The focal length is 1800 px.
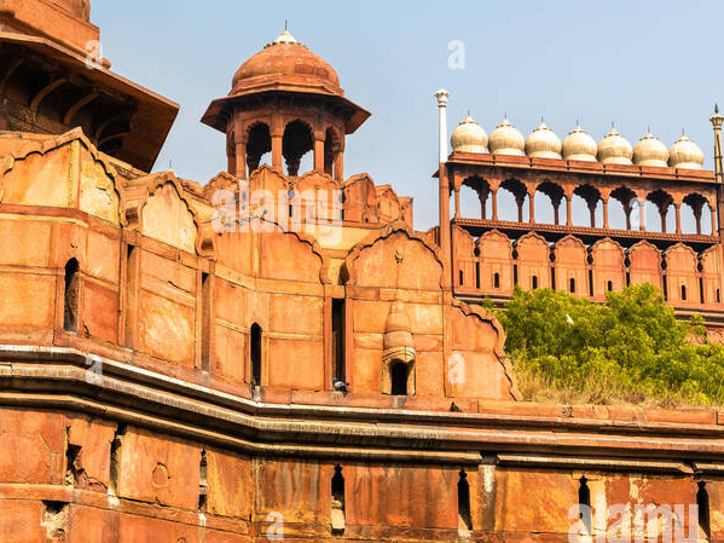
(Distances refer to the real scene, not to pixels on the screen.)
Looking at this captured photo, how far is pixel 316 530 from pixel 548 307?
26.1 m

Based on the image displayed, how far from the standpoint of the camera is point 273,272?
16.0m

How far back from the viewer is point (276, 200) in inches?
655

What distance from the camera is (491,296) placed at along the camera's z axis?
51.0 m

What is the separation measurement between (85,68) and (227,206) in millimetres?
1782

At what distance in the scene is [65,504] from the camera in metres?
13.2

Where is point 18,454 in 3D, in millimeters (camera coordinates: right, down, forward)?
(-2544, 1354, 13232)

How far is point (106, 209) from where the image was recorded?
14.3 m

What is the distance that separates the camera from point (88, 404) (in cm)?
1352

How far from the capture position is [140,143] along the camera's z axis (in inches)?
697

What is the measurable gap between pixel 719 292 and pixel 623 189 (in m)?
5.32

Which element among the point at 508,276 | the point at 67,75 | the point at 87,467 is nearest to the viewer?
the point at 87,467

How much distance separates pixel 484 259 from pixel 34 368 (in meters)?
39.6

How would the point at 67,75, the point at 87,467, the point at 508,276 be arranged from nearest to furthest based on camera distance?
the point at 87,467
the point at 67,75
the point at 508,276

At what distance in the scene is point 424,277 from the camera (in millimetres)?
16311

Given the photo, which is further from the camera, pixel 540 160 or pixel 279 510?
pixel 540 160

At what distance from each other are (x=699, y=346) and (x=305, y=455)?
92.7ft

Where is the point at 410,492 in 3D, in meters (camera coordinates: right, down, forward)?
(0.42, 1.91, 15.55)

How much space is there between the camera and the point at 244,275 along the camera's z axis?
51.6 feet

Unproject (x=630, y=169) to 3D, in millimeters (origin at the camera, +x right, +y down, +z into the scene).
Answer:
(8641, -3275, 58472)

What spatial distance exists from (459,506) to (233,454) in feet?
6.79

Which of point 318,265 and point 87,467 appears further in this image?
point 318,265
